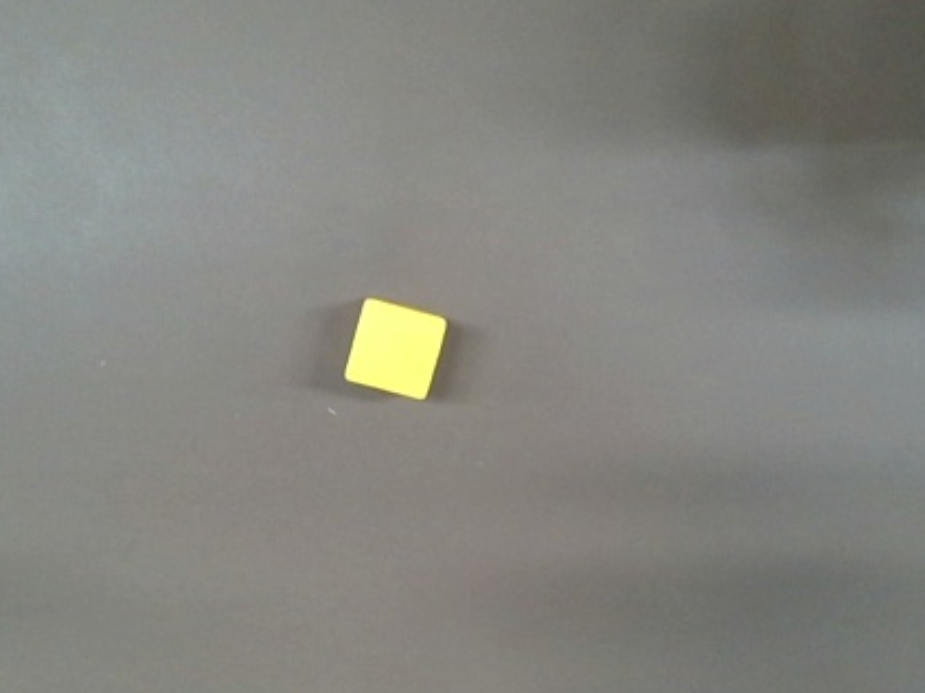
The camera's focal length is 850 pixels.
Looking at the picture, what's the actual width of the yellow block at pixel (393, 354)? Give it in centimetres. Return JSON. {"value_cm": 5.0}
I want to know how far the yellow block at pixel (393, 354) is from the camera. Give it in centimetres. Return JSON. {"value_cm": 49.7}
